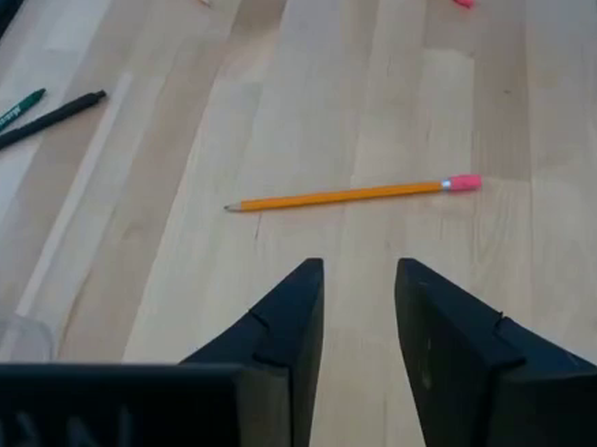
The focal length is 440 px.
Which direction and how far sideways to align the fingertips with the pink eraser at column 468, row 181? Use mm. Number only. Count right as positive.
104

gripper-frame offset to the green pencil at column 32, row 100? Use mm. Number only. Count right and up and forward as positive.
[-286, 9, 326]

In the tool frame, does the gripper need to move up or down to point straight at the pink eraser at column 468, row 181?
down

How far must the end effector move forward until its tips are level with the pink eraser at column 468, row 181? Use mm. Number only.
237

